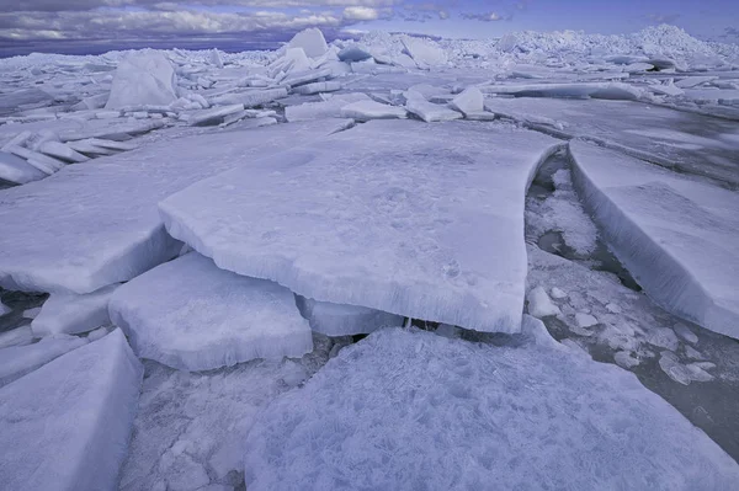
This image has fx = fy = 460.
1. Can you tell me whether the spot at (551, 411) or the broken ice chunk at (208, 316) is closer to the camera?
the spot at (551, 411)
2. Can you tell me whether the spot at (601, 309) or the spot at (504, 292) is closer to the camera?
the spot at (504, 292)
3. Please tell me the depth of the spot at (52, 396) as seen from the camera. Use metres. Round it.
1.7 metres
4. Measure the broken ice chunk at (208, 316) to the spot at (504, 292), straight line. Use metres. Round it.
1.4 metres
